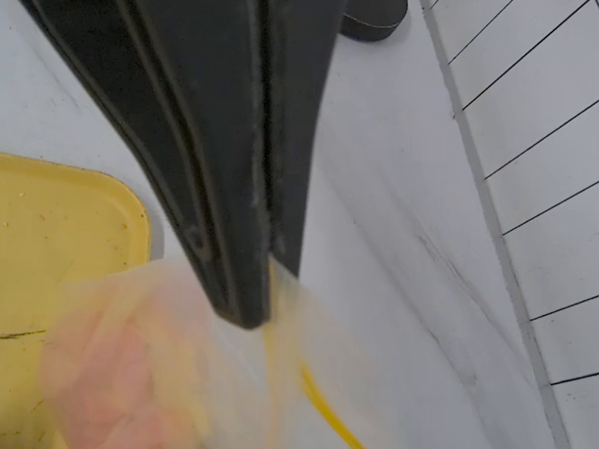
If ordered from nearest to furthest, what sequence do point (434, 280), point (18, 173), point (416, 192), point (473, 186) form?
point (18, 173) → point (434, 280) → point (416, 192) → point (473, 186)

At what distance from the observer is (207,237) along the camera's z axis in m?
0.088

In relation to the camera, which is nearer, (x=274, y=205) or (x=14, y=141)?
(x=274, y=205)

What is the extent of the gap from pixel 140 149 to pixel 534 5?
0.479 m

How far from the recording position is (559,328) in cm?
43.2

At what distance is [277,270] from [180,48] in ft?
0.129

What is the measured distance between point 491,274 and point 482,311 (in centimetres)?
3.8

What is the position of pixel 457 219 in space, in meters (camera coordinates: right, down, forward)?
(0.135, -0.004, 0.445)

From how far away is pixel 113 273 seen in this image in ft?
0.938

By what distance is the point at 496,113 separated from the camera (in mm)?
502

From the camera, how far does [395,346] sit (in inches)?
14.22

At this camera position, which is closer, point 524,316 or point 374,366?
point 374,366

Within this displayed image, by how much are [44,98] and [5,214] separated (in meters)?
0.080

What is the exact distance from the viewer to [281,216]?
0.085 metres

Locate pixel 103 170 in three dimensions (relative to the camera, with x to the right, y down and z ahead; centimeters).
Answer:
(-12.2, -3.1, 31.2)

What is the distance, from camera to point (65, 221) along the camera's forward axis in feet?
0.937

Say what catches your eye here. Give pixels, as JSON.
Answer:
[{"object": "yellow zip strip", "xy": [348, 441]}, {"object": "cookies", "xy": [116, 405]}]

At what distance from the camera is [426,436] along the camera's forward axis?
34.3 cm
